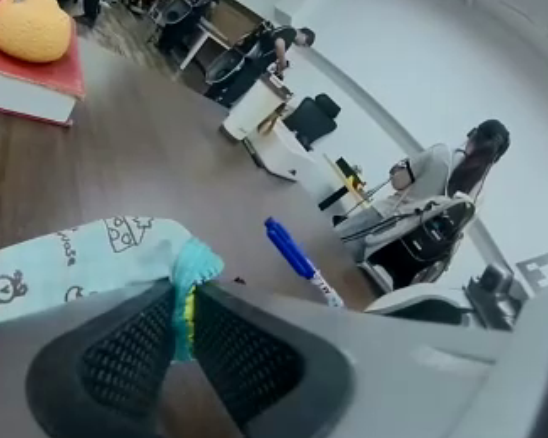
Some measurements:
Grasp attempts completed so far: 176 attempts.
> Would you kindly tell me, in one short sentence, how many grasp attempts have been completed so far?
So far, 176 grasp attempts have been completed.
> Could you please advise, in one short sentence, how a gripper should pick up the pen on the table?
Close the jaws gently across the middle of its barrel so that it doesn't roll away.
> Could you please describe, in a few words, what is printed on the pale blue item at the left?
Dark line-drawn cartoon doodles
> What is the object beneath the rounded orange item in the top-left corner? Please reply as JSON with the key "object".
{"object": "book"}
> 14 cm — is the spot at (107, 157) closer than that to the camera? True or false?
false
